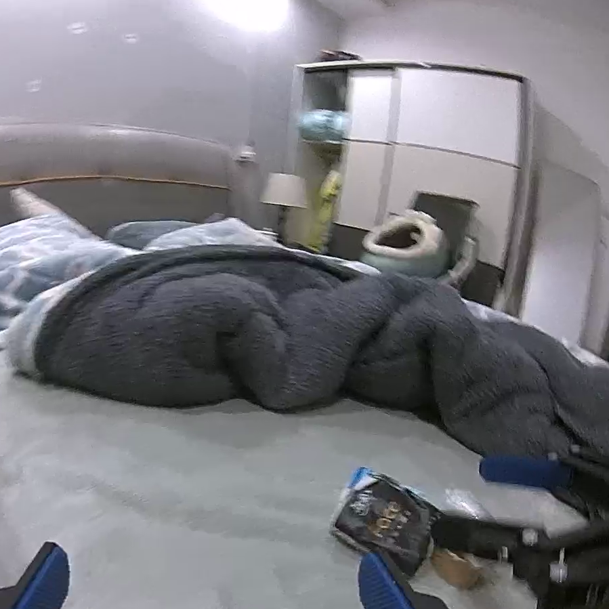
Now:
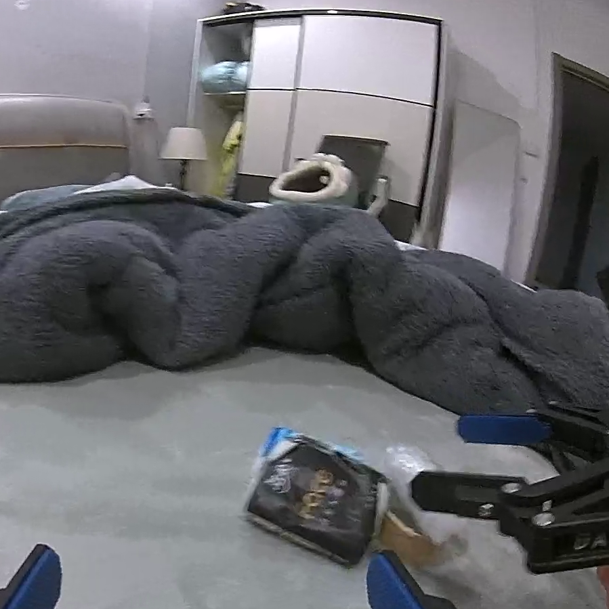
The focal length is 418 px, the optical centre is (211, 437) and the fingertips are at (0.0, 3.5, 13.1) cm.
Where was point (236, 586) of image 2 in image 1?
[319, 580]
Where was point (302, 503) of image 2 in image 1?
[376, 525]
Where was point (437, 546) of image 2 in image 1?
[474, 570]
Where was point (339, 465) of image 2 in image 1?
[406, 499]
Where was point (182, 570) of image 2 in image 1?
[278, 564]
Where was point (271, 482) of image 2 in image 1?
[354, 506]
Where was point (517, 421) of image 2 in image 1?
[538, 465]
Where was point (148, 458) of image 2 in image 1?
[254, 479]
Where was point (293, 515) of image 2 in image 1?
[368, 533]
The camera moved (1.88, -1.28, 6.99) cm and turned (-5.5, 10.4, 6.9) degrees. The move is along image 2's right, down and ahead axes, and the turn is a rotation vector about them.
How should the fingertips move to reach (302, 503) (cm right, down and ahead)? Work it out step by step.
Same point in image 1: (376, 525)
Lens distortion: too large to triangulate
Depth by eye ≈ 22.1 cm
Right of the camera ≈ 5.0 cm
Down from the camera ≈ 3.6 cm
From the fingertips = (right, down, depth) - fingertips = (5.0, 3.6, 22.1) - (0.0, 3.5, 13.1) = (5.0, 0.1, 9.0) cm
Between the fingers? no
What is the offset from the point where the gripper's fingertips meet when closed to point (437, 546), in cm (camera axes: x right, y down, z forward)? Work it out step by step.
Same point in image 1: (474, 570)
Lens distortion: too large to triangulate
Depth by eye ≈ 20.9 cm
Right of the camera ≈ 13.0 cm
Down from the camera ≈ 6.2 cm
From the fingertips = (right, down, depth) - fingertips = (13.0, 6.2, 20.9) - (0.0, 3.5, 13.1) = (13.0, 2.7, 7.8) cm
Between the fingers? no
